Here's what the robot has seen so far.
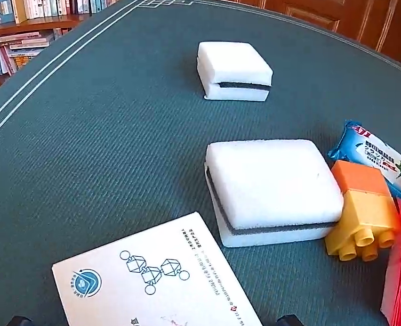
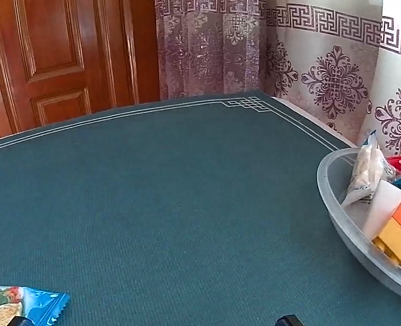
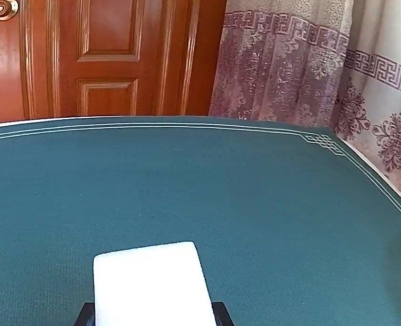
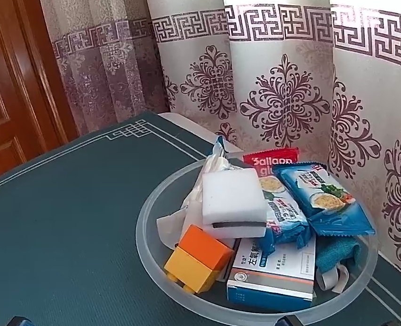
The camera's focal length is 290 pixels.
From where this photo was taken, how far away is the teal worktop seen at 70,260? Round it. Approx. 27 cm.
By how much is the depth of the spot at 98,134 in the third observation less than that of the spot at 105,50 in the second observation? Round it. 52 cm.
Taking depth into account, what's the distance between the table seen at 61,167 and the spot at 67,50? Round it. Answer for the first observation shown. Approx. 17 cm.
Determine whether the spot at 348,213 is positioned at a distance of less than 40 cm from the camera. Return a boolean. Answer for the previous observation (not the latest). True
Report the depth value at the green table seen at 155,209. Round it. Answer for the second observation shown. Approx. 26 cm.
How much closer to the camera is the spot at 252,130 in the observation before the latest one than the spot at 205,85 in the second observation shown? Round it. 14 cm.
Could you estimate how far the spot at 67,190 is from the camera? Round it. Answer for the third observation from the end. Approx. 28 cm.
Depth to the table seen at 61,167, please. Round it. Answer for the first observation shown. Approx. 15 cm.
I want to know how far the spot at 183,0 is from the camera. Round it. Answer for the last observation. Approx. 46 cm.
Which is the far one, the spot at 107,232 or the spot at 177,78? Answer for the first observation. The spot at 177,78.
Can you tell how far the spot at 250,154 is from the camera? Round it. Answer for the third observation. Approx. 39 cm.
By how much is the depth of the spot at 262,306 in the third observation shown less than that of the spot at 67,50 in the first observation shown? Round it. 8 cm.
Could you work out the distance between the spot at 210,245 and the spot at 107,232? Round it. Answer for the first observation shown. Approx. 5 cm.
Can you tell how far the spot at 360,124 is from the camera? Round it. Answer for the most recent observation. Approx. 28 cm.
